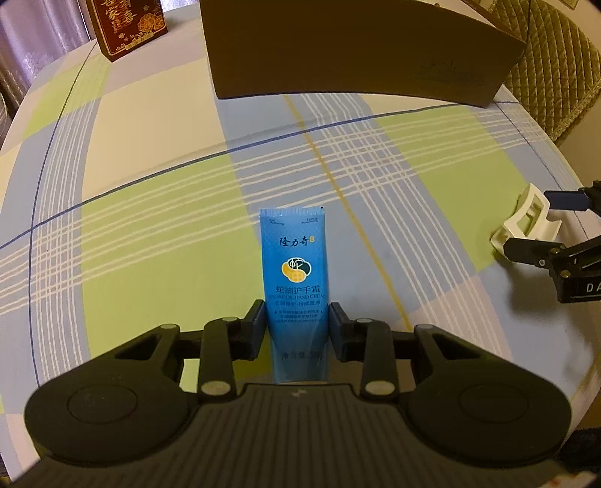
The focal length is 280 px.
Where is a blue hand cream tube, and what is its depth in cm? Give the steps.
Pixel: (305, 285)
Edges: (265, 296), (327, 293)
Size in the image = √((327 - 265)² + (296 - 293)²) = 62 px
Actual size ≈ 3.4 cm
Distance from the camera = focal length × actual size / size in the image = 280 × 3.4 / 62 = 15.4 cm
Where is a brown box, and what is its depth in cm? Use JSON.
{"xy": [414, 48], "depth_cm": 20.8}
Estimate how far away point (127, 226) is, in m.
0.192
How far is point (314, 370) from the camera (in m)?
0.142
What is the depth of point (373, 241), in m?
0.197
